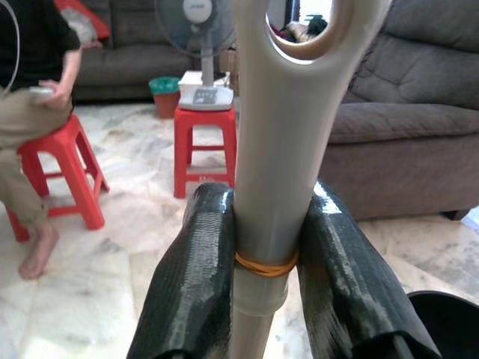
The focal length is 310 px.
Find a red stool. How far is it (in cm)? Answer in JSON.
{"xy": [62, 143], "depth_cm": 105.6}
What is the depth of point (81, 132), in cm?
127.3
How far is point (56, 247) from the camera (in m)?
1.157
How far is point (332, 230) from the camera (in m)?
0.069
